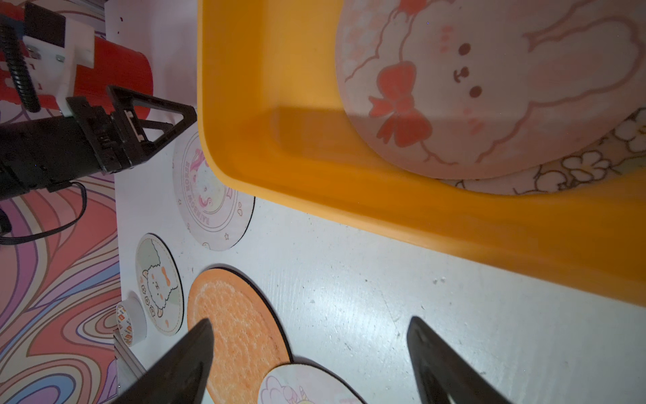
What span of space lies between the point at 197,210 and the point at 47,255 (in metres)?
0.410

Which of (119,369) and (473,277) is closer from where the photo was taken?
(473,277)

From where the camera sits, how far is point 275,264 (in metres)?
0.260

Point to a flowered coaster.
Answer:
[587, 168]

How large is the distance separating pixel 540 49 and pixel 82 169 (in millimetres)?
384

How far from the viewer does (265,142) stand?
233 mm

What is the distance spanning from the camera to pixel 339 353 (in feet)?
0.733

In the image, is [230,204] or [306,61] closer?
[306,61]

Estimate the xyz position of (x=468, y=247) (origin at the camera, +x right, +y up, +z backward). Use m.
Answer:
(0.067, -0.019, -0.099)

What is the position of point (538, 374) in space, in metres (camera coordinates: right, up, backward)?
(0.144, -0.103, -0.144)

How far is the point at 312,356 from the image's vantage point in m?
0.241

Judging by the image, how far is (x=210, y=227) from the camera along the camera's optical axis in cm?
32.0

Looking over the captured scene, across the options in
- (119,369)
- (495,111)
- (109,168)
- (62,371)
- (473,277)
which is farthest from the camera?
(119,369)

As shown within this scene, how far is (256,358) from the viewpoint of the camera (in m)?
0.282

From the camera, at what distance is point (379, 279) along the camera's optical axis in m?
0.195

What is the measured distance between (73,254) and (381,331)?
25.94 inches

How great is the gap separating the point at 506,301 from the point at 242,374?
30.9cm

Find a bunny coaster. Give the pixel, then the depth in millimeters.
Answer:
(489, 88), 137 millimeters

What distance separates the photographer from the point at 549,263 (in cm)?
8.6
